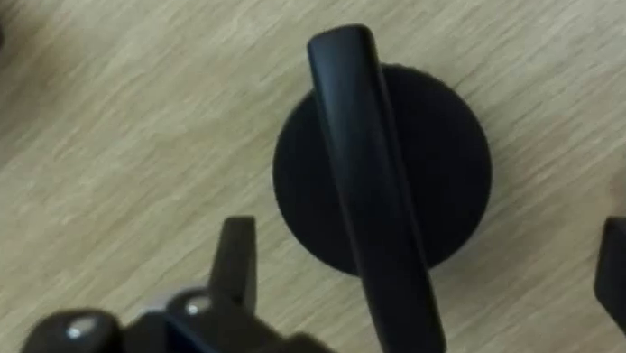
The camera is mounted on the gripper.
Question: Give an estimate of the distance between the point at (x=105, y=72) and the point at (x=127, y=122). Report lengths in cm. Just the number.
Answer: 1.9

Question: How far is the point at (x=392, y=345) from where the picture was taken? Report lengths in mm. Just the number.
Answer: 182

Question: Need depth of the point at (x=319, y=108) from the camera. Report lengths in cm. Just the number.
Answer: 17.7

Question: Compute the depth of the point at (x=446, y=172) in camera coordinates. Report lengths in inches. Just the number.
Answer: 8.0

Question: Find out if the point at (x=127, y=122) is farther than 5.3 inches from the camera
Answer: yes

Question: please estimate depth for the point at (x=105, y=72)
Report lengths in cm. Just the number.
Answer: 23.2

